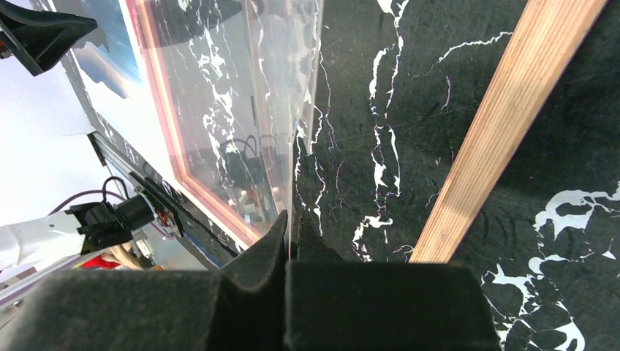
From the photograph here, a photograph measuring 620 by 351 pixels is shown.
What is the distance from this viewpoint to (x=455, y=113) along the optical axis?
144mm

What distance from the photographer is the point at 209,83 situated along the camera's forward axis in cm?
28.0

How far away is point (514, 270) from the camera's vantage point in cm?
16.1

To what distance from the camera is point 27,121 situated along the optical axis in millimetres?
692

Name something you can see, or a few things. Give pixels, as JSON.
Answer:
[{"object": "clear pane", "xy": [241, 88]}]

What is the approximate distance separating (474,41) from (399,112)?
0.157ft

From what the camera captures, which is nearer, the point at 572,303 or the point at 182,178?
the point at 572,303

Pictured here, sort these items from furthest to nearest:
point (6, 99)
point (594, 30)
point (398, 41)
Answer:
point (6, 99) → point (398, 41) → point (594, 30)

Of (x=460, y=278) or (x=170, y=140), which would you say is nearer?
(x=460, y=278)

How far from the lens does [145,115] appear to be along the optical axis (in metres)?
0.427

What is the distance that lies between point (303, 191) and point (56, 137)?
776mm

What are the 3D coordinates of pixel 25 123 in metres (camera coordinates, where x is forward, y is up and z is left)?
(0.691, 0.121, 0.628)

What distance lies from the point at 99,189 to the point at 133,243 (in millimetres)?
282

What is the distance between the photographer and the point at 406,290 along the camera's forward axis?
32mm

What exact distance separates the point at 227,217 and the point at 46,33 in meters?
0.256

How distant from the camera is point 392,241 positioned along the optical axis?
214 millimetres

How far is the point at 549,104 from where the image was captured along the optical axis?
0.389 ft

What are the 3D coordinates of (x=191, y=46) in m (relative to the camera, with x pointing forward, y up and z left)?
(0.271, 0.114, 0.102)
